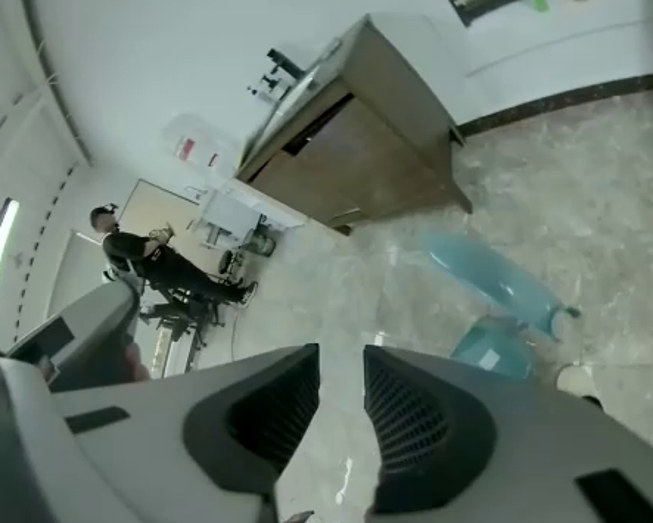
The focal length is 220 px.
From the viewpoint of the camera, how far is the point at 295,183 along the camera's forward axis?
98.1cm

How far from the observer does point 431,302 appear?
869 millimetres

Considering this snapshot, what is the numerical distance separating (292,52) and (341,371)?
157.7 cm

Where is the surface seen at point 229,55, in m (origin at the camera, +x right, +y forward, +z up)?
(-0.508, 0.807, 1.015)

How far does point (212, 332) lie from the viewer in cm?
321.2

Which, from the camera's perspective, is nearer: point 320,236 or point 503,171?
point 503,171

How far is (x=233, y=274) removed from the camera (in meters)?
3.18

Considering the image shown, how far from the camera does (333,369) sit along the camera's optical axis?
1162 millimetres

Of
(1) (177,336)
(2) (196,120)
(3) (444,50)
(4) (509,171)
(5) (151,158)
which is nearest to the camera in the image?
(3) (444,50)

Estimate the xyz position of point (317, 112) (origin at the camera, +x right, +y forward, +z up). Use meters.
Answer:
(-0.030, 0.564, 0.428)

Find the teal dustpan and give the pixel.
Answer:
(500, 346)

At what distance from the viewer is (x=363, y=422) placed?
90.8 centimetres

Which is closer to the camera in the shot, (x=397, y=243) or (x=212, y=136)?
(x=397, y=243)

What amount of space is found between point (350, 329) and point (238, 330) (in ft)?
5.68

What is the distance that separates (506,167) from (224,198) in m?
2.41

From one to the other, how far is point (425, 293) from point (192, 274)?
2162 mm

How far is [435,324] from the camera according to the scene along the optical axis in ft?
2.70

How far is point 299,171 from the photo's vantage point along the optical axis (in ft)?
2.91
